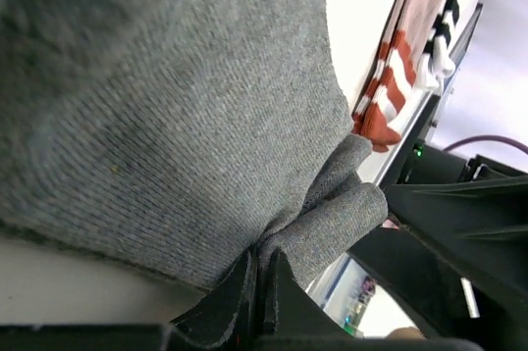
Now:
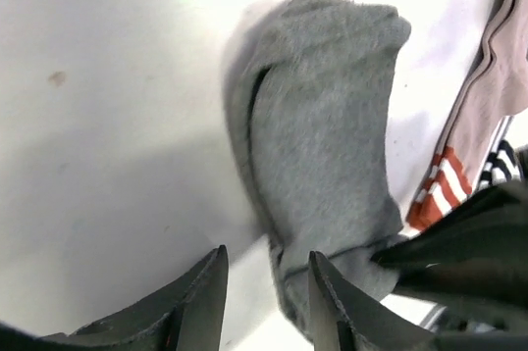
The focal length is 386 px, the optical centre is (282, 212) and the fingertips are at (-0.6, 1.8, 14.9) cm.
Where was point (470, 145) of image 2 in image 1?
[421, 20]
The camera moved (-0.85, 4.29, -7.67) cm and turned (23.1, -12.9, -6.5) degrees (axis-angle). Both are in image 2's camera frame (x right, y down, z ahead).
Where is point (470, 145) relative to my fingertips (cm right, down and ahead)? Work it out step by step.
Same point in image 1: (421, 20)
Lens distortion: small
Without the rotation = (421, 20) rotated by (-23.1, 12.9, 6.5) degrees = (522, 200)
Shift in y = 200 - 145 = 55 px
Pixels from centre = 200 - 212 = -12 px
Depth = (focal length × move down - pixels from centre × move ahead) / shift = (386 × 4.29 - (-12) × (-7.67)) / 55 = (1655.94 - 92.04) / 55 = 1563.9 / 55 = 28.4 cm
Right of the camera ≈ 14.1 cm
Down from the camera ≈ -5.0 cm
From the fingertips = (right, down, depth) - fingertips = (14.1, -5.0, 28.4) - (-0.6, 1.8, 14.9) = (14.7, -6.8, 13.5) cm
Between the fingers? no
